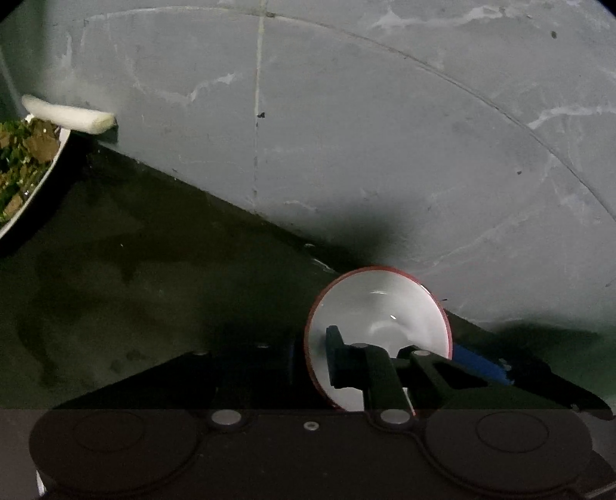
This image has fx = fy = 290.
Query: How far off is the point at 329,268 from whoever took this picture?
Result: 20 centimetres
Query: Tell me the distance between the point at 329,268 and the point at 420,335.
Result: 8 centimetres
Query: delta depth the point at 233,316 vs the point at 504,57?
Result: 12 centimetres
Query: If you measured from the camera, how much farther would the point at 71,188 be than the point at 278,170?
Result: 3 centimetres
Query: Less than 30 centimetres from the camera: is that where the point at 301,275 is?
Result: Yep
